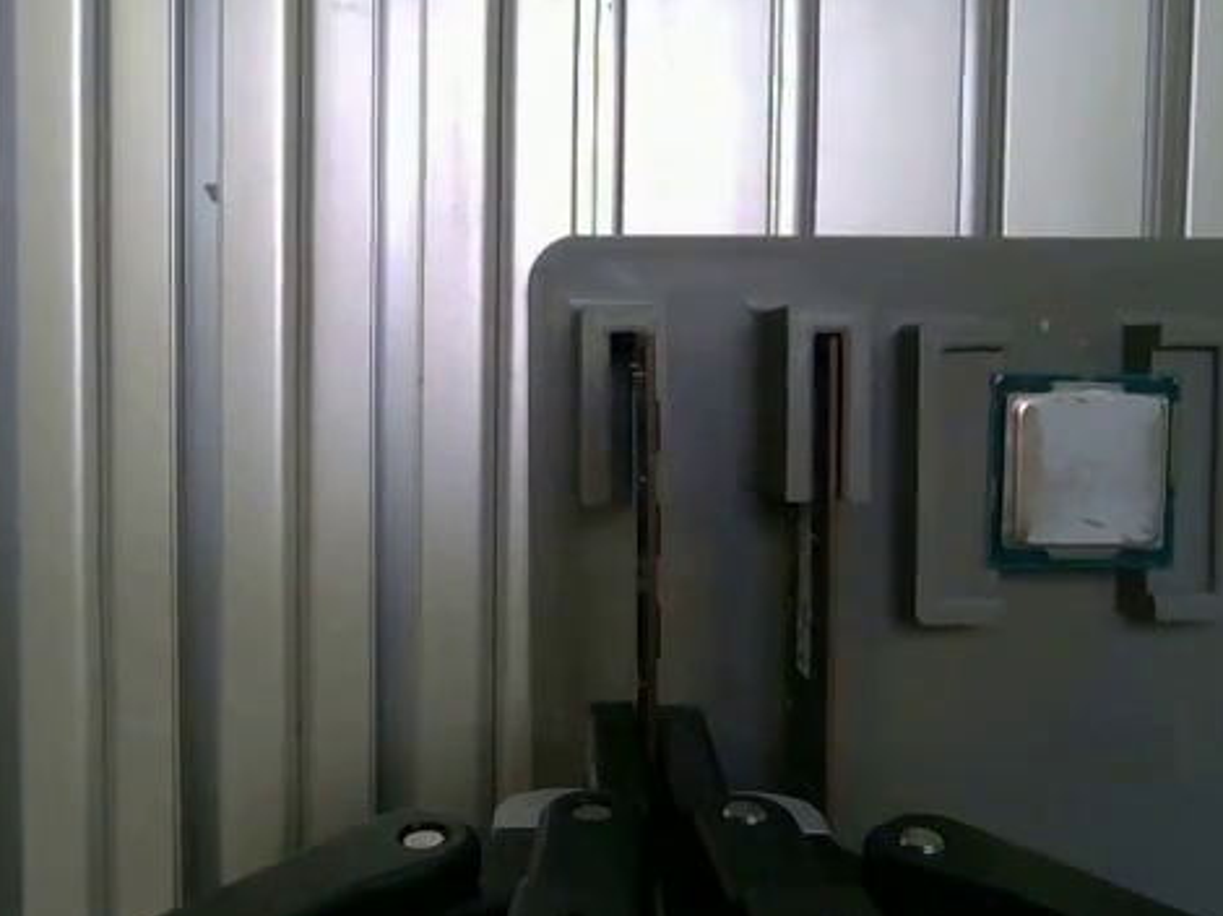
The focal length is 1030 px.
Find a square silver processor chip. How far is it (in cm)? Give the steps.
Pixel: (1086, 446)
Edges: (1084, 553), (1088, 386)
Size in pixels = sqrt((1088 - 1084)^2 + (553 - 386)^2) = 167 px
Real size ≈ 3.1 cm
Distance from the camera = focal length * real size / size in pixels = 1030 * 3.1 / 167 = 19.1 cm
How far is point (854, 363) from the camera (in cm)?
17.7
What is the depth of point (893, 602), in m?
0.202
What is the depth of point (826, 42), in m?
0.204
